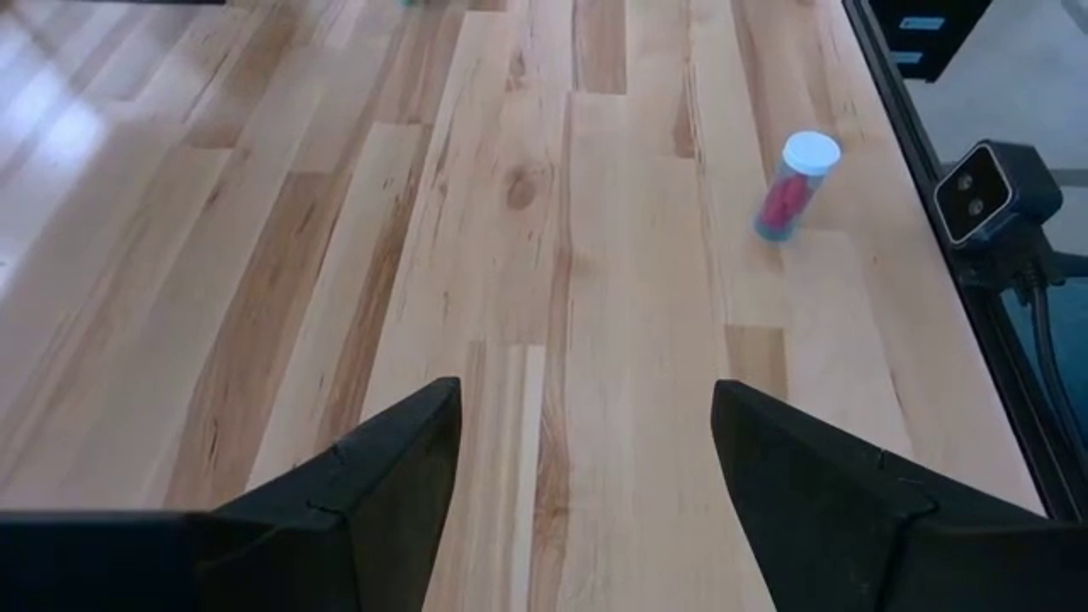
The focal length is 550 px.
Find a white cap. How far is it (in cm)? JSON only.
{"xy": [810, 153], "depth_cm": 27.8}
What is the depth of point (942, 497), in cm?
6.3
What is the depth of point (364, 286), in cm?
31.0
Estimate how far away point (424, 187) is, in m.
0.349
